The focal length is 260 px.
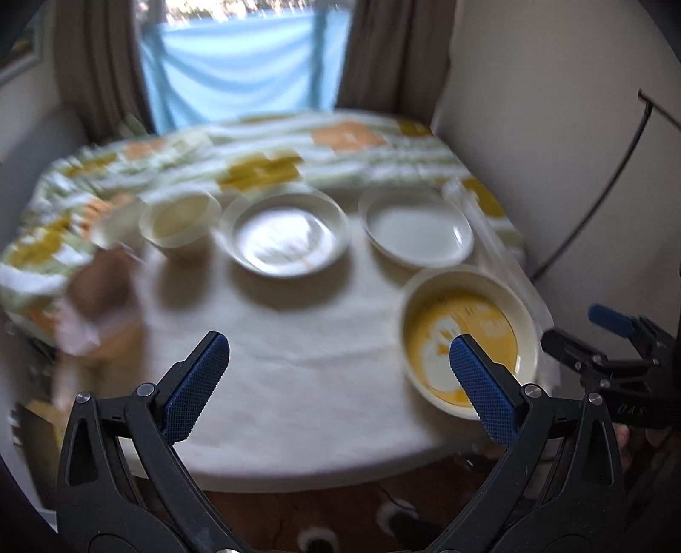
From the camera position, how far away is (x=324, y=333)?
0.302 metres

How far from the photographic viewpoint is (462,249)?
39.4 cm

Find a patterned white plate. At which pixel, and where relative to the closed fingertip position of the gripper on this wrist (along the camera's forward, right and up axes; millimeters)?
(286,239), offset (266, -84, 71)

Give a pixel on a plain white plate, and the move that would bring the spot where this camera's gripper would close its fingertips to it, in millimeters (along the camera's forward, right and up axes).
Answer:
(420, 232), offset (299, 135, 85)

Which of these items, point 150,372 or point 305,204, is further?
point 305,204

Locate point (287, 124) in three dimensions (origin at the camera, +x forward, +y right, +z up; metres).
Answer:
(1.078, -0.249, 0.638)

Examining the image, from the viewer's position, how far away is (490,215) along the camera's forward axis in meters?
0.793

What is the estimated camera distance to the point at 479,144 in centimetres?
95.1

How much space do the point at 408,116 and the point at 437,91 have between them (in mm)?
239

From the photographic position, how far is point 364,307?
1.084 ft

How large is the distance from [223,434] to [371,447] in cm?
15.3

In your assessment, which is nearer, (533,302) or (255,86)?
(533,302)

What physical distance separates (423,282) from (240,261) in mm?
240

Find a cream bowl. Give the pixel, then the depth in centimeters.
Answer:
[181,224], 36.3 centimeters

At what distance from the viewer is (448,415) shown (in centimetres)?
24.2

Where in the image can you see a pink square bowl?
(103,294)

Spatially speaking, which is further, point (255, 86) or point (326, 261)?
point (255, 86)

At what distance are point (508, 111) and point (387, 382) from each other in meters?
1.016

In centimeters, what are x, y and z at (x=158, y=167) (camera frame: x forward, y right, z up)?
(80.5, -72.0, 37.7)

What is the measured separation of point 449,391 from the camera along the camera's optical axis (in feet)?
0.816

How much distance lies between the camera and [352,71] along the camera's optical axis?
1.055 meters
